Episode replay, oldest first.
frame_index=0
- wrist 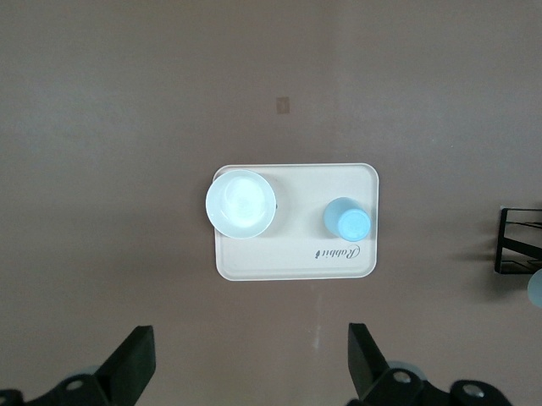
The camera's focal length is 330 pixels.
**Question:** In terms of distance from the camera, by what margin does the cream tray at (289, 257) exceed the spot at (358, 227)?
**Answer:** 9.0 centimeters

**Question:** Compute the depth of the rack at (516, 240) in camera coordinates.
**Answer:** 63.5 centimeters

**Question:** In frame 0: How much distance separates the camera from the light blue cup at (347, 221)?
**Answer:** 53.5 centimeters

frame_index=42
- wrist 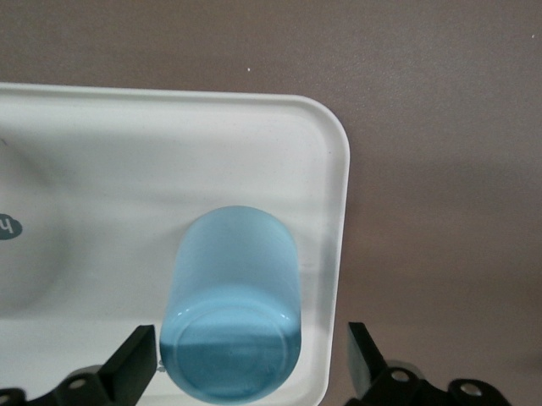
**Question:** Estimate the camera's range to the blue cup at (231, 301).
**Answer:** 11.9 centimeters

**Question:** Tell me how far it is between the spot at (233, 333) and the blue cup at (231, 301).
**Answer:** 1.2 centimeters

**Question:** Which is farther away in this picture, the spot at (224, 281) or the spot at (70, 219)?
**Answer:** the spot at (70, 219)

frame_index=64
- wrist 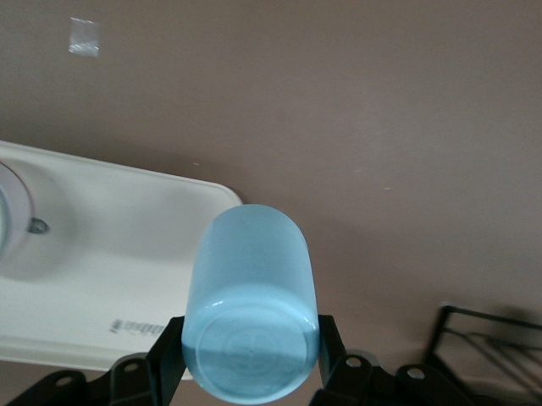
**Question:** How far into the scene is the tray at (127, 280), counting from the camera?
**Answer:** 33.7 centimeters

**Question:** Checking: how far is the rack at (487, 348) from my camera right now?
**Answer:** 39.5 centimeters

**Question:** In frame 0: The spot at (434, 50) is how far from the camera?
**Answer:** 58.3 centimeters

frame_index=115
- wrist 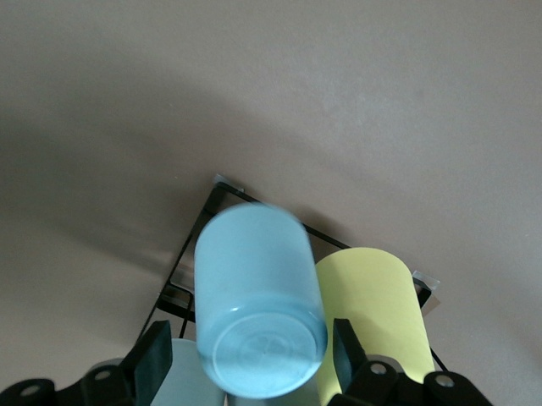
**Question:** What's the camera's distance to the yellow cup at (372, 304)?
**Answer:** 17.5 centimeters

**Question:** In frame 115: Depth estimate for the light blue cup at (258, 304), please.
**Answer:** 14.4 centimeters

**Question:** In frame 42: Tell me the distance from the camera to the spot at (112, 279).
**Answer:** 20.0 centimeters

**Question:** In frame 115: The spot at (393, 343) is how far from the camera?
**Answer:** 16.0 centimeters

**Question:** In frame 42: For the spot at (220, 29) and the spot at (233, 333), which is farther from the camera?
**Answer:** the spot at (220, 29)

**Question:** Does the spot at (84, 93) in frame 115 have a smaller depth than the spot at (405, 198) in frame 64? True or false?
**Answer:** true

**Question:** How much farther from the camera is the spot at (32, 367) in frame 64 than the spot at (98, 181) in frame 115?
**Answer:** 7.3 centimeters

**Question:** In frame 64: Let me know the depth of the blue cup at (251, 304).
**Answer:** 12.6 centimeters

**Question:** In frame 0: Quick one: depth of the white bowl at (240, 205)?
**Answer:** 59.5 centimeters

